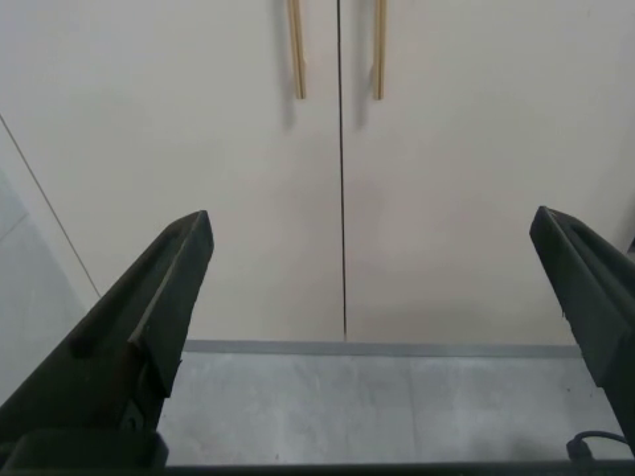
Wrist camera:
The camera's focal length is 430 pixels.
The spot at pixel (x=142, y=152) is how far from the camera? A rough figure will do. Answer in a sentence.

The distance from the camera to the spot at pixel (x=142, y=152) is 55 cm.

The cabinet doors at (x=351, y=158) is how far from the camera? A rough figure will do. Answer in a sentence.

The distance from the camera to the cabinet doors at (x=351, y=158) is 54 cm.

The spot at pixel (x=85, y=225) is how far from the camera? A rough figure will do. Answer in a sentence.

The distance from the camera to the spot at pixel (x=85, y=225) is 64 cm.

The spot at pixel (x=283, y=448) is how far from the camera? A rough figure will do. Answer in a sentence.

The distance from the camera to the spot at pixel (x=283, y=448) is 74 cm.

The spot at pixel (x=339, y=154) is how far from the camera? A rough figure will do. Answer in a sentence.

The distance from the camera to the spot at pixel (x=339, y=154) is 53 cm.

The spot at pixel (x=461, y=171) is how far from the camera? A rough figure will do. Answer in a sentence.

The distance from the camera to the spot at pixel (x=461, y=171) is 53 cm.

